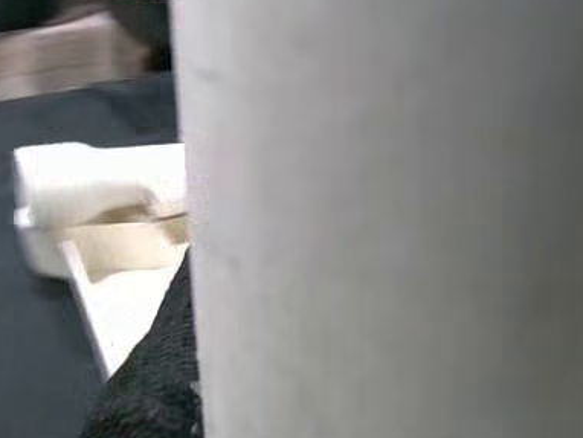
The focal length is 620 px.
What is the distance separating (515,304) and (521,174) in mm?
11

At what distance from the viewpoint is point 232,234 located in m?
0.054

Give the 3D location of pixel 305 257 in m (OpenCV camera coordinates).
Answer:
(0.001, 0.003, 0.051)

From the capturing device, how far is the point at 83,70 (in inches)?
23.93

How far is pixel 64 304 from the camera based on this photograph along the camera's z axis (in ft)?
1.020

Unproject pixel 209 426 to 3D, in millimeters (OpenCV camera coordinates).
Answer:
(-9, 22, 66)

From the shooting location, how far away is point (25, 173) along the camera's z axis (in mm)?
295

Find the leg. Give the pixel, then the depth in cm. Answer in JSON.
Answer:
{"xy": [475, 185], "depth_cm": 4.5}

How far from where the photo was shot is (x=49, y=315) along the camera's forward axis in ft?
0.997

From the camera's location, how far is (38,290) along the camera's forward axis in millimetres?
319

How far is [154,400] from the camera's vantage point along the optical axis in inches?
2.72

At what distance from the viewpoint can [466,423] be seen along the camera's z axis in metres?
0.053
